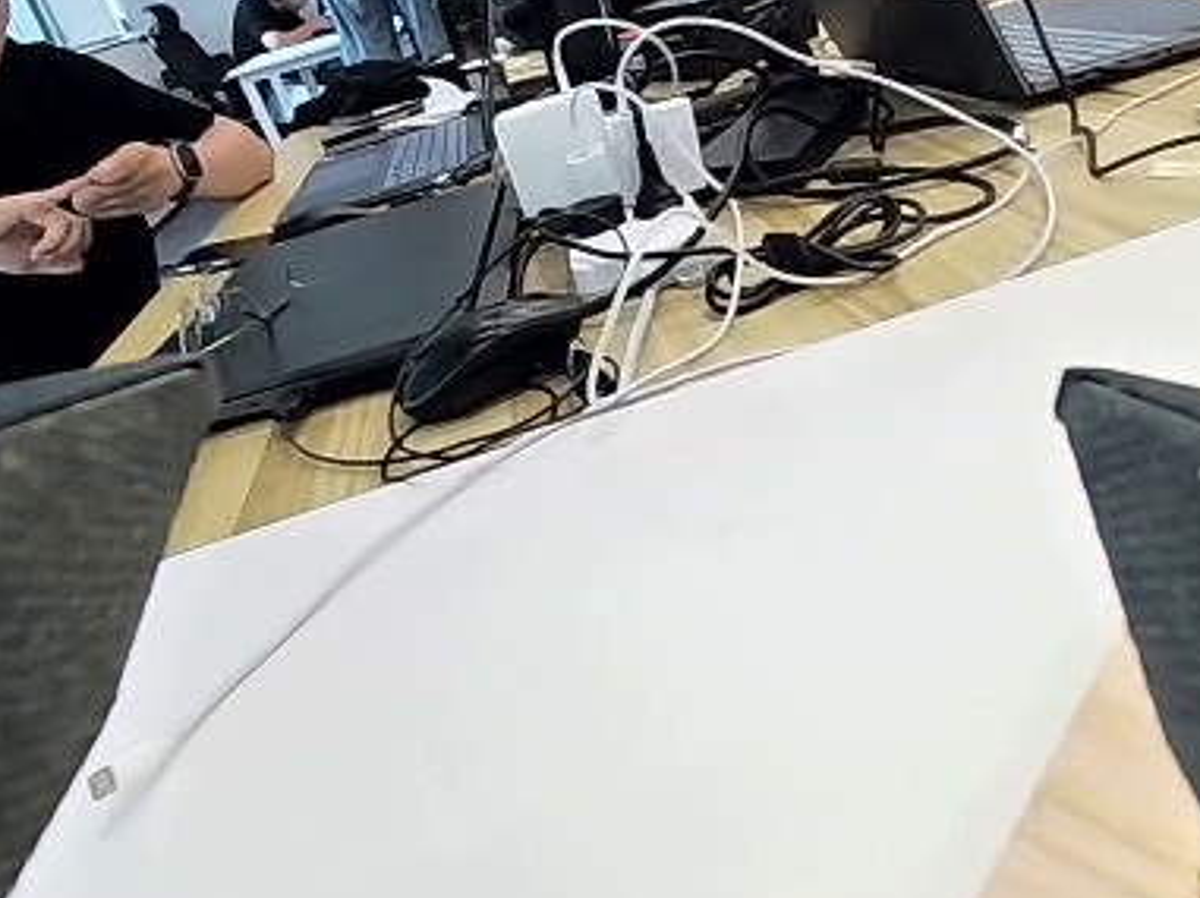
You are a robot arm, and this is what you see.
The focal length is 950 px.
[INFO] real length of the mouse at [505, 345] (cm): 10.6
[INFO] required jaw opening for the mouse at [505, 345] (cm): 5.0
